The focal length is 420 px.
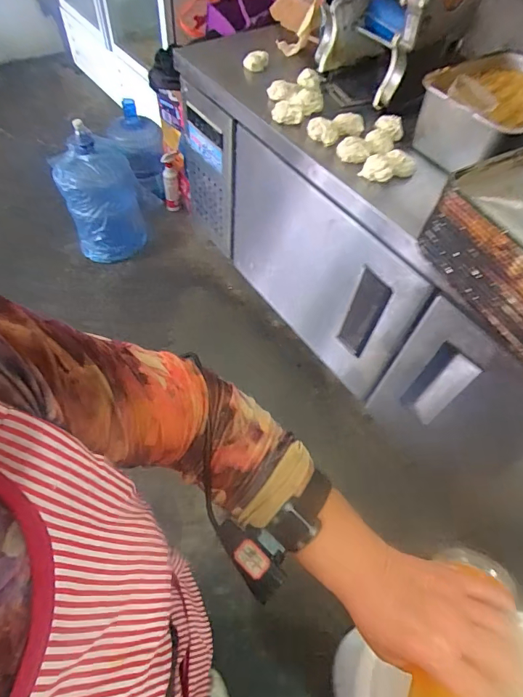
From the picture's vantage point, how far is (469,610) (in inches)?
12.42

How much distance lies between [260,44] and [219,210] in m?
0.506

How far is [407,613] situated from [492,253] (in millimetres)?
578

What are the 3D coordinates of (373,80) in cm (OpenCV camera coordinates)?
(35.3, -84.2, 132.1)

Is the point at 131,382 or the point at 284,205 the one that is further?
the point at 284,205

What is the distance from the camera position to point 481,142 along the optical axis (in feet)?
3.085

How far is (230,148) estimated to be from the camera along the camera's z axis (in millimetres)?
1260

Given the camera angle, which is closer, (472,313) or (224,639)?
(472,313)

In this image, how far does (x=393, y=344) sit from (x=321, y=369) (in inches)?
18.47

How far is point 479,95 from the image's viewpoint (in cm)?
87.1

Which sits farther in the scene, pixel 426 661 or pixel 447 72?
pixel 447 72

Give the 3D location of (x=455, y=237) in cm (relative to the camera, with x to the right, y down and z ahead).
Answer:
(34.1, -19.6, 73.6)

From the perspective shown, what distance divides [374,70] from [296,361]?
979mm

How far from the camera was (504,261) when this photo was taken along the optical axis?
0.675 m

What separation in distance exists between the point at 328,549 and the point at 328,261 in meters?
0.964

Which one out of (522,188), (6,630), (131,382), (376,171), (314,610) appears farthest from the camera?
(314,610)

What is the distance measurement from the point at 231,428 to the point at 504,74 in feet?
3.867

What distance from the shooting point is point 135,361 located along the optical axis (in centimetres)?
32.2

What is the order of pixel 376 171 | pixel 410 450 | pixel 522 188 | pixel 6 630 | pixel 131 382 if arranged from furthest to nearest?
pixel 410 450 > pixel 376 171 > pixel 522 188 > pixel 131 382 > pixel 6 630

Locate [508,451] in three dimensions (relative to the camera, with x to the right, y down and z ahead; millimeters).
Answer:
(694, 291, 1182)

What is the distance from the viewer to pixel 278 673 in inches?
44.10

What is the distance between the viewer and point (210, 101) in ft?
3.908

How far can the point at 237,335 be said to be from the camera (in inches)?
68.49
